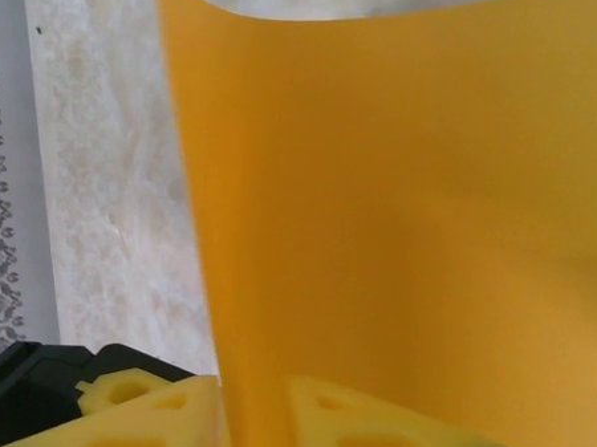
- distance the surface at x=519, y=195 and the sheet near x=423, y=248
- 2.8 centimeters
- Is the surface at x=414, y=376 further back in the scene than the surface at x=182, y=332?
- No
- Camera-to-sheet near x=423, y=248 range?
- 13.5 centimeters
